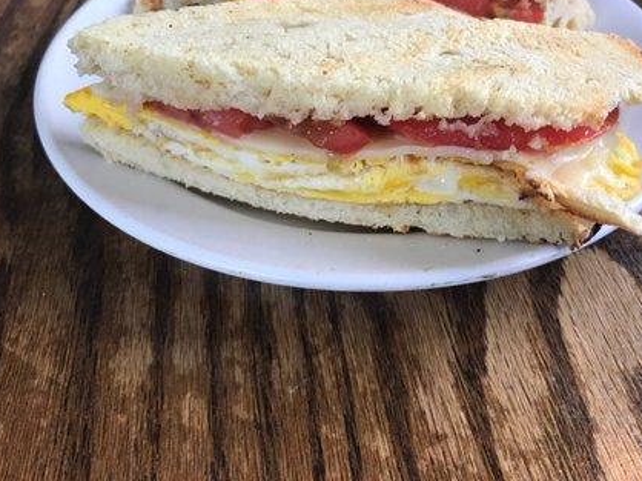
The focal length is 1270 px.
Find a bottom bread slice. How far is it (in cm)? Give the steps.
Pixel: (346, 211)
Opposite edges: (88, 142), (585, 238)
Apparent size = √((585 - 88)² + (238 - 142)²) = 506 px
Actual size ≈ 13.5 cm
Distance = focal length · actual size / apparent size = 1270 · 13.5 / 506 = 33.9 cm
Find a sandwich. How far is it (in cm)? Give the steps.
Pixel: (378, 112)
Opposite edges: (69, 94), (636, 149)
Apparent size = √((636 - 69)² + (149 - 94)²) = 570 px
Actual size ≈ 15.3 cm
Distance = focal length · actual size / apparent size = 1270 · 15.3 / 570 = 34.1 cm
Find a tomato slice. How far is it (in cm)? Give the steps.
Pixel: (496, 134)
Opposite edges: (390, 128), (610, 128)
Apparent size = 610 - 390 = 220 px
Actual size ≈ 5.8 cm
Distance = focal length · actual size / apparent size = 1270 · 5.8 / 220 = 33.5 cm
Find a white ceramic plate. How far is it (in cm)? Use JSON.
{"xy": [301, 237], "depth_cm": 32.6}
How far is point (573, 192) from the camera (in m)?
0.322
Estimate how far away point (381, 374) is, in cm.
31.6
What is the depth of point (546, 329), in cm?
32.7
